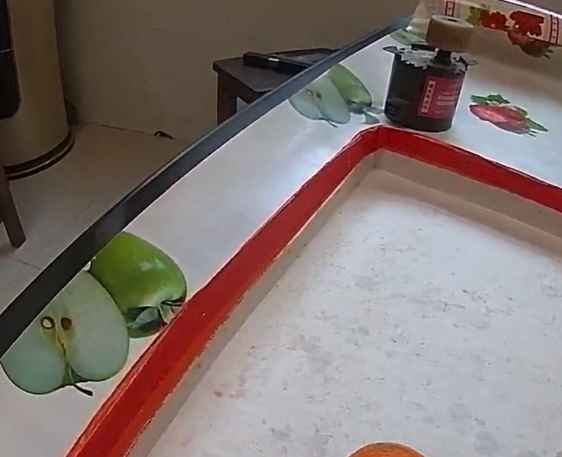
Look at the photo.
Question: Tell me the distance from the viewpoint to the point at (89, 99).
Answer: About 200cm

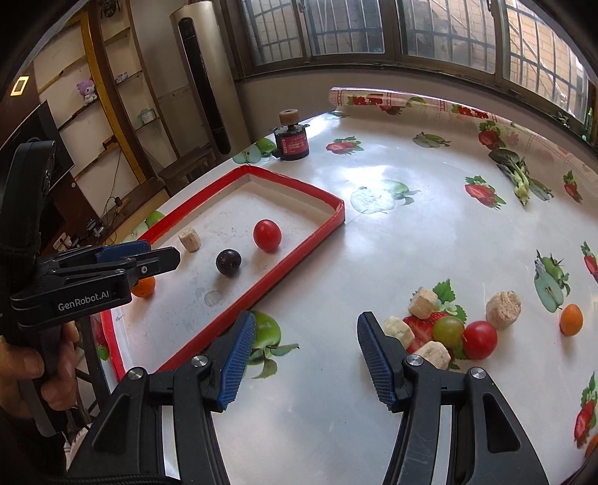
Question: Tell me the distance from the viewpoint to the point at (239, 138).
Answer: About 178cm

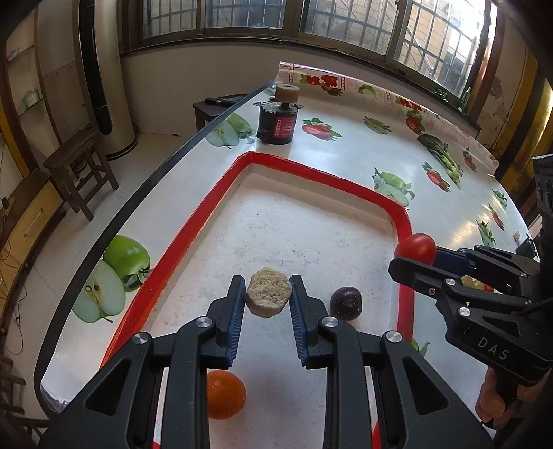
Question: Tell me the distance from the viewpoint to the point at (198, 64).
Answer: About 110cm

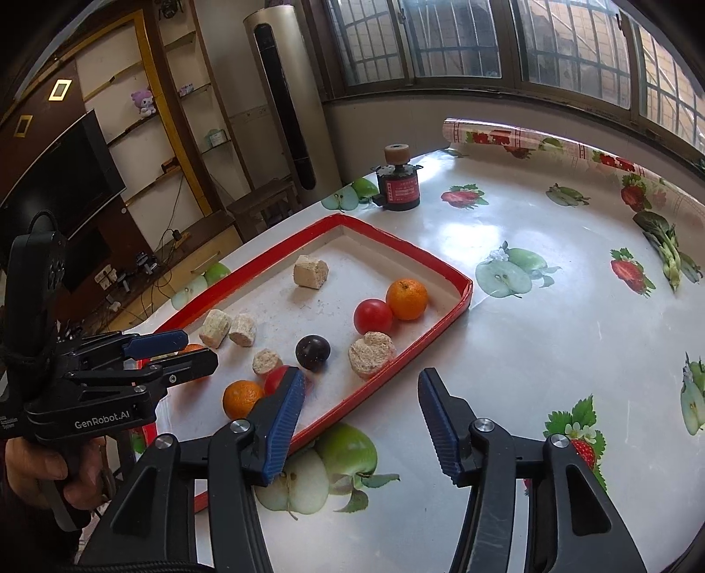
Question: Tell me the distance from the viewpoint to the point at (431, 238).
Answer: About 31cm

